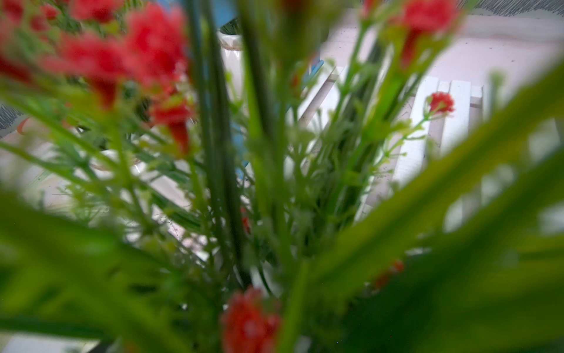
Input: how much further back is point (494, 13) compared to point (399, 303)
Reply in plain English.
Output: The gap is 29.2 cm.
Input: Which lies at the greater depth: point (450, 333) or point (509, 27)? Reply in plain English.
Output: Looks like point (509, 27).
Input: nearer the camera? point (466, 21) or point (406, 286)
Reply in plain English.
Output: Point (406, 286), I think.
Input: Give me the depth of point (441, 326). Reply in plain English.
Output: 6.0 cm.
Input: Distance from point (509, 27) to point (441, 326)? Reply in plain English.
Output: 50.5 cm
